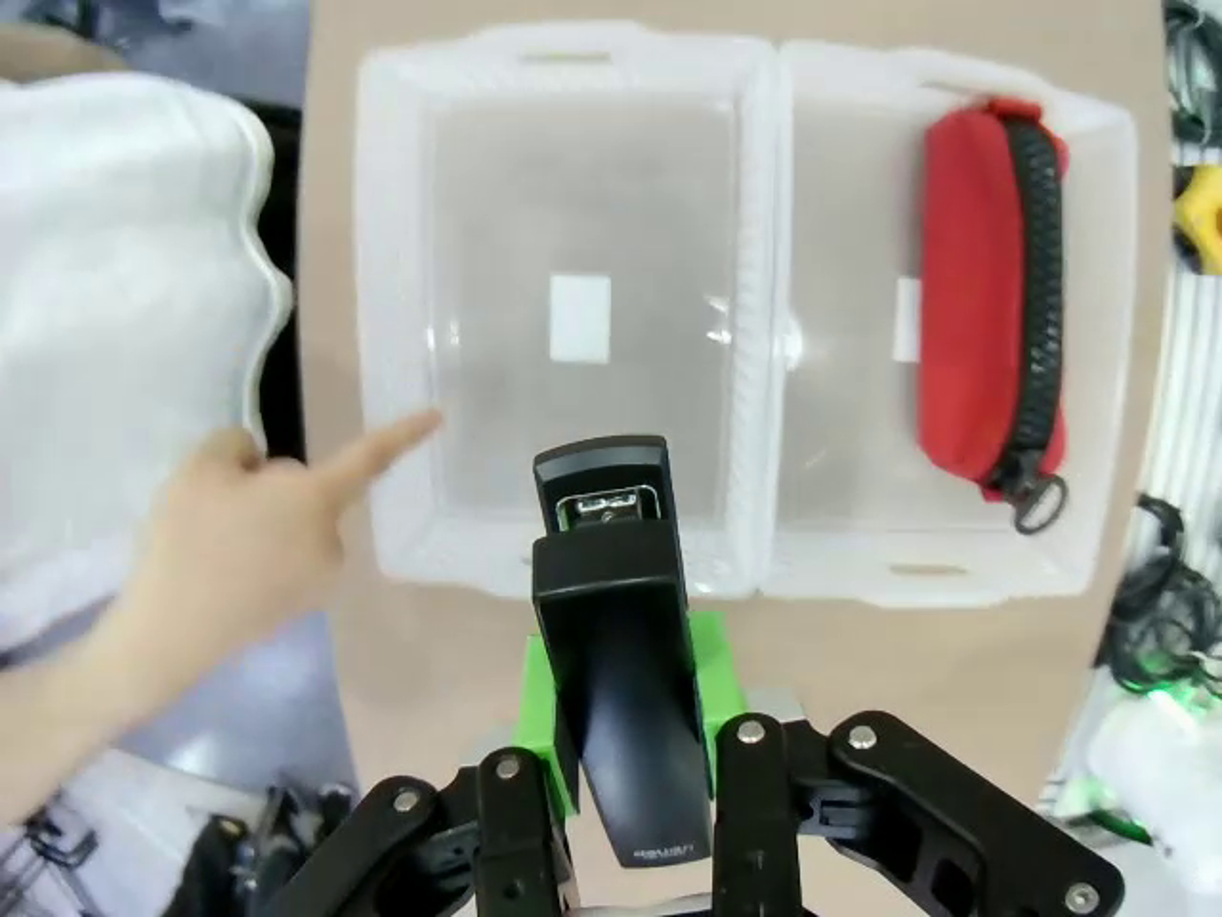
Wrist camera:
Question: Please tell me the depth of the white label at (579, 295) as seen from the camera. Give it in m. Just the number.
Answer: 0.402

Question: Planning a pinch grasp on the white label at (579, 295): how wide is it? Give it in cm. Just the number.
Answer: 3.5

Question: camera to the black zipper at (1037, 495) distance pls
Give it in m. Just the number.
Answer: 0.334

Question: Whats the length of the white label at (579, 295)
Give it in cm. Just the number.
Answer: 5.2

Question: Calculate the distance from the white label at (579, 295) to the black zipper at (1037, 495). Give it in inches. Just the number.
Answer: 11.4

